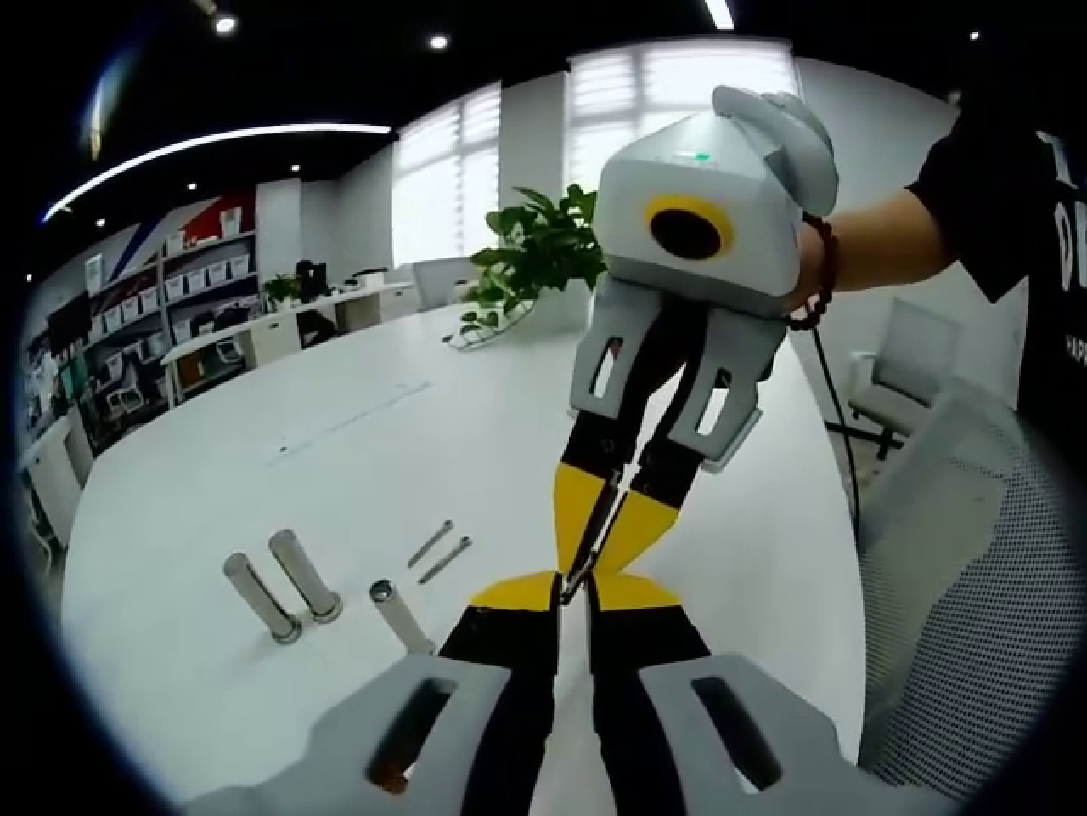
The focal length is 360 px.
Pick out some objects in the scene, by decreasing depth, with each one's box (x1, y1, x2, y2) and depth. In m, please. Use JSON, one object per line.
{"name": "white window blind", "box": [392, 85, 501, 265], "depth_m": 3.108}
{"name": "green potted plant", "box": [443, 184, 606, 347], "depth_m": 0.725}
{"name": "silver metal cylinder", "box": [268, 529, 343, 624], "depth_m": 0.163}
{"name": "silver metal cylinder", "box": [369, 580, 435, 654], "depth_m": 0.129}

